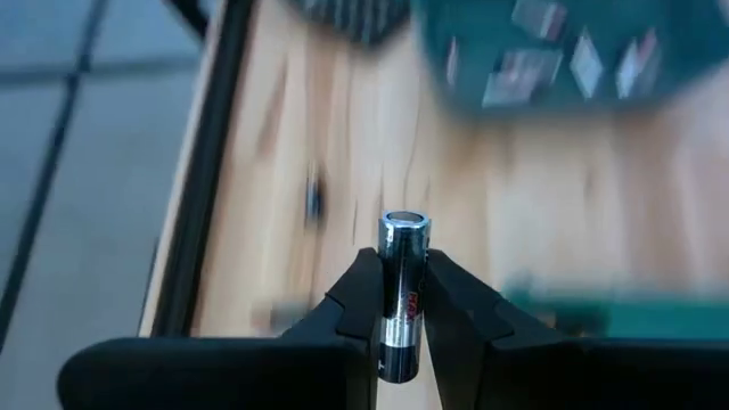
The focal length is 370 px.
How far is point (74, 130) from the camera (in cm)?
137.0
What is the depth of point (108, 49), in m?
1.465
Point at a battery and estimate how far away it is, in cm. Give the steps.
Pixel: (406, 289)
Edges: (392, 383), (405, 211)
Apparent size = √((405 − 392)² + (383 − 211)²) = 172 px
True size ≈ 4.6 cm
Distance = focal length × true size / apparent size = 370 × 4.6 / 172 = 9.9 cm
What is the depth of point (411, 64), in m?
0.321
